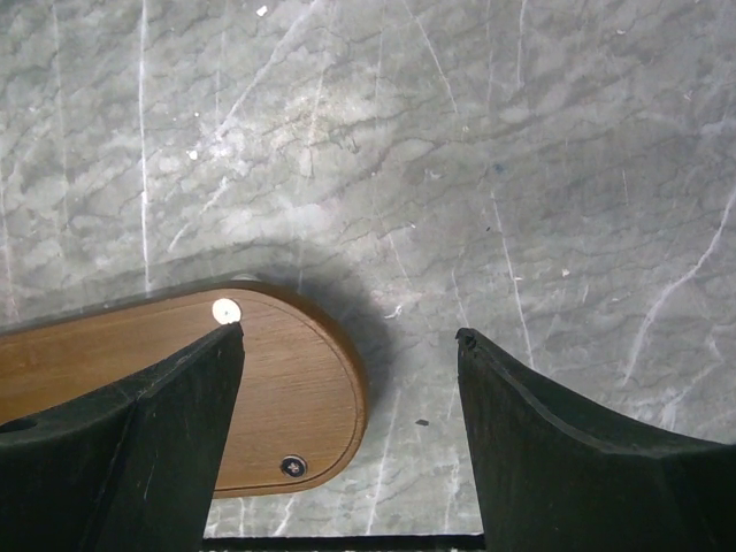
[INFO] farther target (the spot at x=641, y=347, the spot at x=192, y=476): the spot at x=641, y=347
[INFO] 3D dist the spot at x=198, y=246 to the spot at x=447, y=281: 11.2cm
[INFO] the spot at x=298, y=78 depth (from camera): 19.0cm
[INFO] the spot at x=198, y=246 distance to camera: 22.3cm
